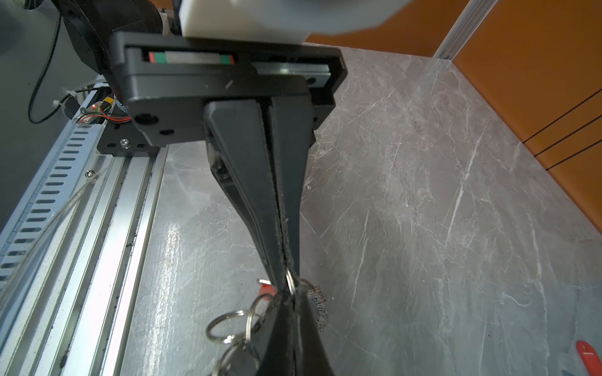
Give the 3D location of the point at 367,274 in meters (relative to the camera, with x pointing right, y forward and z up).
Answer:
(0.089, 0.258, -0.107)

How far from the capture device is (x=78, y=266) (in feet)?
0.700

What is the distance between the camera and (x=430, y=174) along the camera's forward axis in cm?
36.5

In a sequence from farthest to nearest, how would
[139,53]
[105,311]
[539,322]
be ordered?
[539,322]
[105,311]
[139,53]

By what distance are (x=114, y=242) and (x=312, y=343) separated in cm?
26.2

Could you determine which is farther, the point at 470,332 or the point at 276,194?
the point at 470,332

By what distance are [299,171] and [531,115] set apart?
26.71 inches

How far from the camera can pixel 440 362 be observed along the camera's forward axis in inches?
8.78

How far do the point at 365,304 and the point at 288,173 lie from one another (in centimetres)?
21.6

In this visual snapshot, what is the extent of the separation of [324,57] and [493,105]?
68.8cm

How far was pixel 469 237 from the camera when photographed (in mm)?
311

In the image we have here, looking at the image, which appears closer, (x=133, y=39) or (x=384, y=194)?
(x=133, y=39)

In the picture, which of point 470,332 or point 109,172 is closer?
point 470,332

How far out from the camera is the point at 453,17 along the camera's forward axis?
0.593 m

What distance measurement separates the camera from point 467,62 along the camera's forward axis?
61.4cm

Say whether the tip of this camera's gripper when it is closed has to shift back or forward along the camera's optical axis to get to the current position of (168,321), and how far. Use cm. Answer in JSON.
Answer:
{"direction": "forward", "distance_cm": 10.8}

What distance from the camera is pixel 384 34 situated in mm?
592

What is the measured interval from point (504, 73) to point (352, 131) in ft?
1.546

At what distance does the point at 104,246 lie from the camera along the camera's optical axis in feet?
0.746

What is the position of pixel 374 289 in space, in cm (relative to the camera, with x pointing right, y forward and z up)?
(9.5, 25.0, -12.0)

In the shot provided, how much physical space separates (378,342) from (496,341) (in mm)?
146

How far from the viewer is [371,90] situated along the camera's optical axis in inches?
18.48

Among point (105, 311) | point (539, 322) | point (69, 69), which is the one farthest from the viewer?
point (69, 69)

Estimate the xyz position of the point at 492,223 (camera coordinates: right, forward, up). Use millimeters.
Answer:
(313, 333, -63)

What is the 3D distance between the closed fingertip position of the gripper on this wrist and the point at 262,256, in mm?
23

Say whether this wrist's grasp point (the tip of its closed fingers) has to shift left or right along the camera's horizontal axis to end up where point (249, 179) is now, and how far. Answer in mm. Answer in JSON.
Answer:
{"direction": "left", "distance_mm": 17}

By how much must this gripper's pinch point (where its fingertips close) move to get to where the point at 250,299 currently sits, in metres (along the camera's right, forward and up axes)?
(-0.045, 0.129, -0.067)
